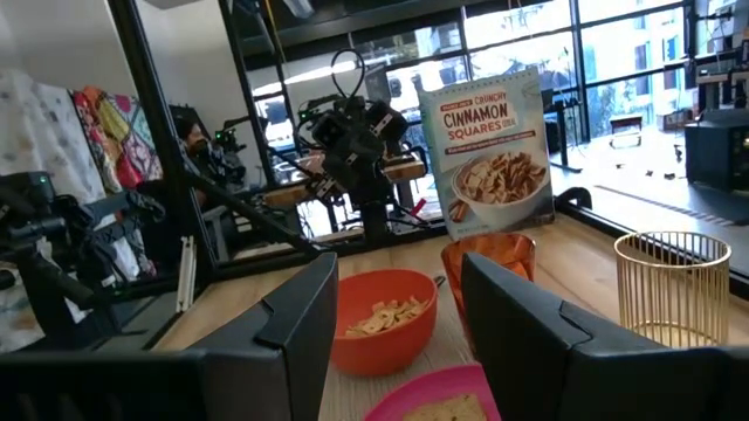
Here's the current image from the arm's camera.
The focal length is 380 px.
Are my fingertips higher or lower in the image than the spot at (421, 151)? lower
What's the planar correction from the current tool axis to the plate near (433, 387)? right: 4.4 cm, down: 21.1 cm
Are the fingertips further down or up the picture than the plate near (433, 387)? up
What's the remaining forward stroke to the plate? approximately 16.5 cm
